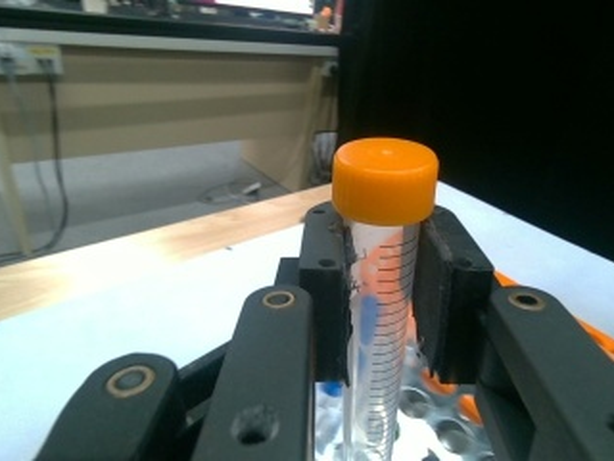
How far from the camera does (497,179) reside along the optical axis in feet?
4.01

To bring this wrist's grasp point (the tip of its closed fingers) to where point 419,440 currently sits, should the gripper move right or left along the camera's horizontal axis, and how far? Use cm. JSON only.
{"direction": "right", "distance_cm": 3.5}

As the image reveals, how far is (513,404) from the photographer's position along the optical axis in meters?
0.07

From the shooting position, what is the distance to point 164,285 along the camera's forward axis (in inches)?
14.97

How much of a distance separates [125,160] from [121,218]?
616mm

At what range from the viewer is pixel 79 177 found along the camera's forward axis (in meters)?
2.04

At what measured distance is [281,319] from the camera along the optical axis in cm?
6.9

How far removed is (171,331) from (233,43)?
54.81 inches

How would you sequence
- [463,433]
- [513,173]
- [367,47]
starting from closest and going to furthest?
[463,433], [513,173], [367,47]

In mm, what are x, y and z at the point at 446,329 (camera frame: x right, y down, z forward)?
(28, 20, 82)

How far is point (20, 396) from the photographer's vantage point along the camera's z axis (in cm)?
27.1

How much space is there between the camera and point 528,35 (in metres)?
1.05

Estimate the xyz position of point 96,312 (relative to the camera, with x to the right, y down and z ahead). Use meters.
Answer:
(-0.167, 0.065, 0.342)

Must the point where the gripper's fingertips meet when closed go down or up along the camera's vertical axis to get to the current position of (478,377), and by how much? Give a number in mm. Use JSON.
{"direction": "down", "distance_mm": 28}

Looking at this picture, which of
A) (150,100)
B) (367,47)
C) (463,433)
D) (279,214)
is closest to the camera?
(463,433)

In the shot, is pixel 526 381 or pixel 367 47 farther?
pixel 367 47

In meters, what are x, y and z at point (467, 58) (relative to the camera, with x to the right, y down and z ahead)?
(0.481, -0.515, 1.217)

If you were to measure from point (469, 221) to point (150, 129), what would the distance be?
1.32 m

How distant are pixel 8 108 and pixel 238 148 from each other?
125.7cm

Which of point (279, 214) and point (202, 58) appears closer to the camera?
point (279, 214)

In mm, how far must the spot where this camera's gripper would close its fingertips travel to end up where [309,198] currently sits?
506

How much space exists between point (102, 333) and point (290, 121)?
1683 millimetres

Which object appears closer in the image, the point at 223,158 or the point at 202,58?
the point at 202,58

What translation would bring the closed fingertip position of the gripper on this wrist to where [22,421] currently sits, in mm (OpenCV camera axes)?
(-186, 112, 147)

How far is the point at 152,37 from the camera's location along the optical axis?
4.278ft

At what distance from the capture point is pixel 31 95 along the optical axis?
50.42 inches

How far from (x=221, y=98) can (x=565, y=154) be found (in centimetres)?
122.5
